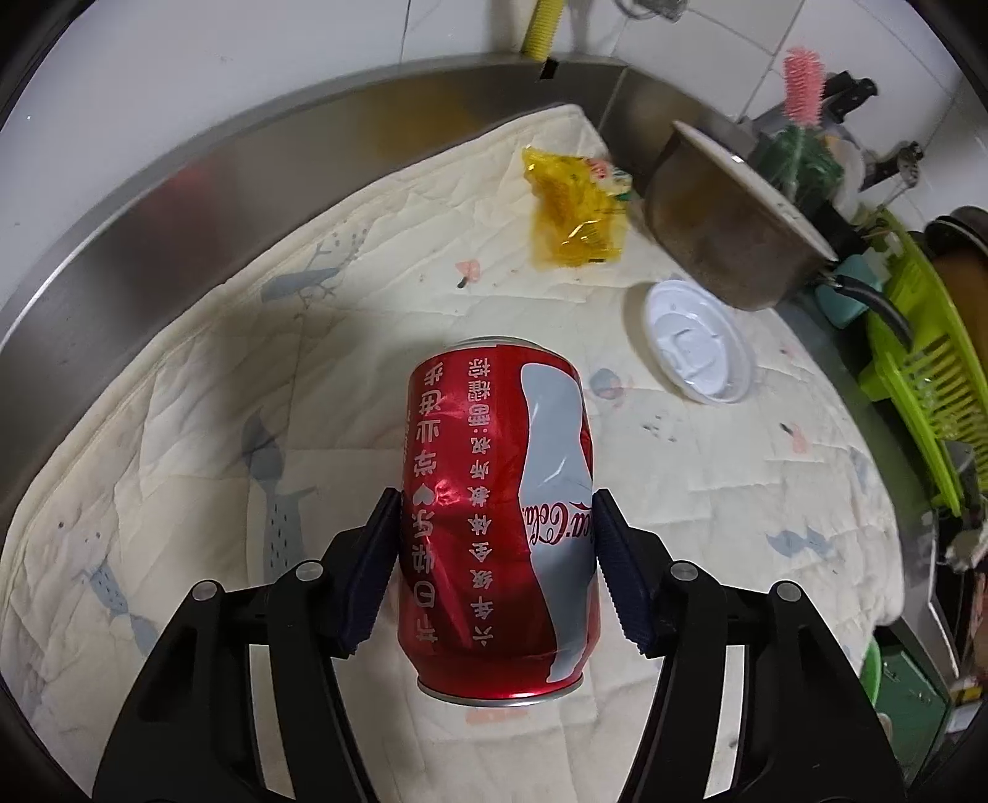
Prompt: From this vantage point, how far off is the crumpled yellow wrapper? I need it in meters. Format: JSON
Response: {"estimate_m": 0.218}

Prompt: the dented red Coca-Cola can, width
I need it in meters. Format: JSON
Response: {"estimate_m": 0.053}

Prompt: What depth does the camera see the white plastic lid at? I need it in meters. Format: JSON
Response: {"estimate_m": 0.236}

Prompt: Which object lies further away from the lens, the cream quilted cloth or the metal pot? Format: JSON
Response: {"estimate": "metal pot"}

